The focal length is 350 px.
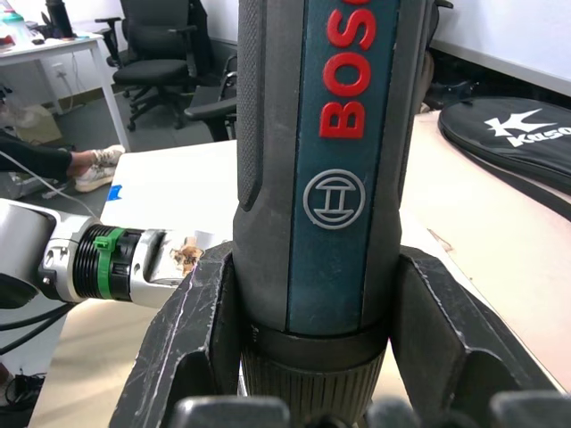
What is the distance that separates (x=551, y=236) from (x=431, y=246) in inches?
5.50

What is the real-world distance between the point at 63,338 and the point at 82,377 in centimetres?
4.8

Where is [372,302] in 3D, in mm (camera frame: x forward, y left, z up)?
(75, -18, -20)

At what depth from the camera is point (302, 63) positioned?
6.0cm

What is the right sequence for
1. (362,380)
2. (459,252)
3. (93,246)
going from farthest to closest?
(459,252), (93,246), (362,380)

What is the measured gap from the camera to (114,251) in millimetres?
241

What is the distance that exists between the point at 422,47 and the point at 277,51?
2.7cm

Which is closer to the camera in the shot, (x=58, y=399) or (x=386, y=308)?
(x=386, y=308)

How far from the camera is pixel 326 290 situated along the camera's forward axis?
0.070 metres

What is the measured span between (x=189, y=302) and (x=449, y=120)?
0.650 meters

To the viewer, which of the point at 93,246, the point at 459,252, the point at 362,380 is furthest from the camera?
the point at 459,252

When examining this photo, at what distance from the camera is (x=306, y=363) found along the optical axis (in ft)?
0.249

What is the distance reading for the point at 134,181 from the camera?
51.8 cm

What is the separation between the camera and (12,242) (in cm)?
23.2

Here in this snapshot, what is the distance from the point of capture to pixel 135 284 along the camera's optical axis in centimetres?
23.6

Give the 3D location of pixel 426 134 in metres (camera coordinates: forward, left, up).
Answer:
(0.626, -0.243, 0.130)

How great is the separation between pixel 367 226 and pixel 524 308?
320 mm

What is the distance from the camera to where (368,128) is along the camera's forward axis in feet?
0.206

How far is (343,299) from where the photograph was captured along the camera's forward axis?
7.2cm

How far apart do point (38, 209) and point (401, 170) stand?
271mm

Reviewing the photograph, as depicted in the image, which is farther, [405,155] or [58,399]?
[58,399]

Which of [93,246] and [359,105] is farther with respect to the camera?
[93,246]

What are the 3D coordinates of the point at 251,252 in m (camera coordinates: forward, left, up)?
(0.071, 0.008, -0.009)
